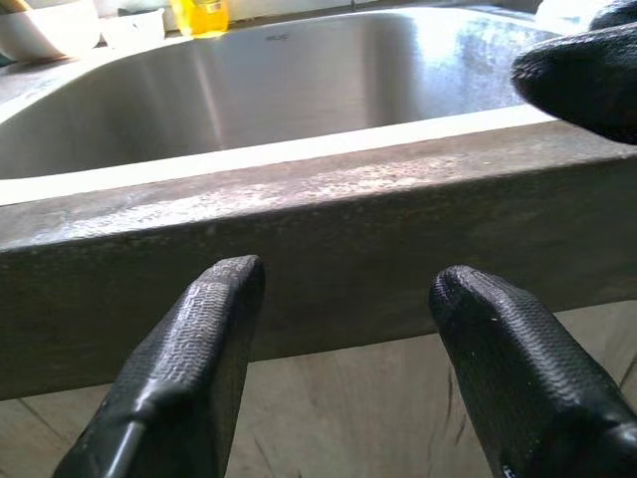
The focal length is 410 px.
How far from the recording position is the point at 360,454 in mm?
271

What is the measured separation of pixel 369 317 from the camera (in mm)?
162

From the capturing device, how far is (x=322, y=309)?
0.515ft

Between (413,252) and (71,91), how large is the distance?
0.39m

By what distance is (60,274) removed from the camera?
13.8 centimetres

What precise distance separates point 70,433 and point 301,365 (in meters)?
0.14

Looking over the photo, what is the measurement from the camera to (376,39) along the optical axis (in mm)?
537

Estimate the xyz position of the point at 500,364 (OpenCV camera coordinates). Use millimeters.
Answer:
(32, 23, 72)

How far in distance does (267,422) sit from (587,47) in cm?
23.0

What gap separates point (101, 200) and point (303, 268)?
8.1cm

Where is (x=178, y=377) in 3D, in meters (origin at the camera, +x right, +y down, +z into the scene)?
(-0.021, 0.021, 0.060)

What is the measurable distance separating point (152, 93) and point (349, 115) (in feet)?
0.88

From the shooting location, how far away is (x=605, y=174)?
0.13 meters

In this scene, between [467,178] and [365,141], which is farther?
[365,141]

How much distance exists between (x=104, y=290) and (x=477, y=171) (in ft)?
0.44

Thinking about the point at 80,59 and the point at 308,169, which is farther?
the point at 80,59

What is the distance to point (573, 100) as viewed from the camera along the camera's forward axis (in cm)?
10.8

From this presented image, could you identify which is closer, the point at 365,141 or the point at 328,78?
the point at 365,141

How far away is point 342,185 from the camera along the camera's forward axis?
137mm

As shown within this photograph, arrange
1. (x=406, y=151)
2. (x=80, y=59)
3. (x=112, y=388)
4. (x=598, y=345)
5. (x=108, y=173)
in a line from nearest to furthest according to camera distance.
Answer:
1. (x=112, y=388)
2. (x=406, y=151)
3. (x=108, y=173)
4. (x=598, y=345)
5. (x=80, y=59)

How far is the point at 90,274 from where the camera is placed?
139mm

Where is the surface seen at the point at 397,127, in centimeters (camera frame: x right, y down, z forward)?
(3.2, -4.7, 17.2)

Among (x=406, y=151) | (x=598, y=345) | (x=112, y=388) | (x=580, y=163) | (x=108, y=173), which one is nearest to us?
(x=112, y=388)
